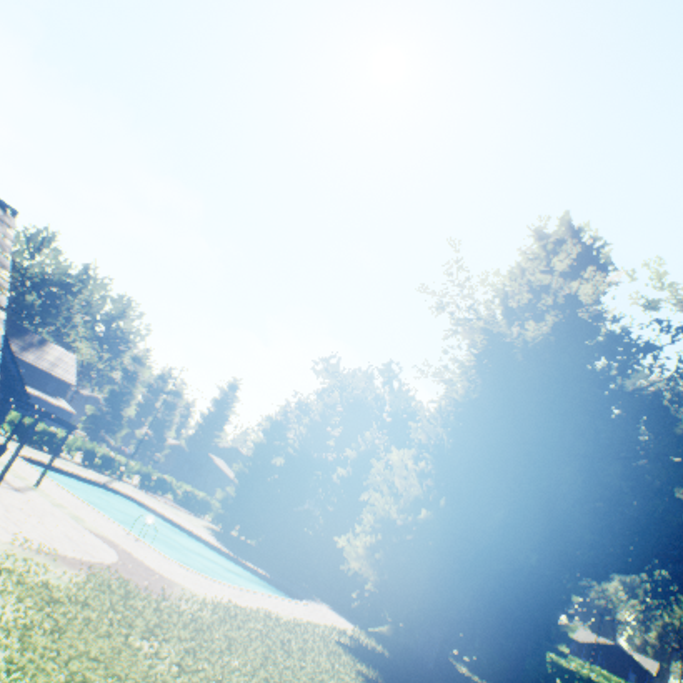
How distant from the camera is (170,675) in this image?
1078 centimetres

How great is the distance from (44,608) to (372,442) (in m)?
32.0

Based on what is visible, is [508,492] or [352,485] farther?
[352,485]

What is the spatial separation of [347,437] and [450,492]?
127ft

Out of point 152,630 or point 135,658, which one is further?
point 152,630

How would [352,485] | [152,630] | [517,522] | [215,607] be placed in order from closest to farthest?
[152,630] → [215,607] → [517,522] → [352,485]

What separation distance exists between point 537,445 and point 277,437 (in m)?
27.4

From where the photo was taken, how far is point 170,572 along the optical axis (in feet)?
66.8

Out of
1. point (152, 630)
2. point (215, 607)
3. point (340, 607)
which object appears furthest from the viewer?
point (340, 607)

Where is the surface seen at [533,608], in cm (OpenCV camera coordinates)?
(805, 1117, 2222)

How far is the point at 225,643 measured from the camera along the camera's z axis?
1445 cm

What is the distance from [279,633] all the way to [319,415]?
27836mm

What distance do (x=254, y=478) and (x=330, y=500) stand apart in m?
8.53

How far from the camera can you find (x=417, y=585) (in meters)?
21.3

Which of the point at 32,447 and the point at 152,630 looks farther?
the point at 32,447

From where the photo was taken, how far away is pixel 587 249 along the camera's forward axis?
27852mm

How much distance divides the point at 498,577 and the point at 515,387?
8258 millimetres

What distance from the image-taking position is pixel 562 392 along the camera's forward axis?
75.0 feet

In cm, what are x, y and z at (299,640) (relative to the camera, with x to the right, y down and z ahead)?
(-146, 1054, 1885)

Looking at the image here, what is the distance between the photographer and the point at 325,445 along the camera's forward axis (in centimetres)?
4453

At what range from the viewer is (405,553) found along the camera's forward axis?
78.4 ft

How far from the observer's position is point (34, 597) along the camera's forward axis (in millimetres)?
11516

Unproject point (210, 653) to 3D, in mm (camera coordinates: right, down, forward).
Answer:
(-3124, 7527, 12917)
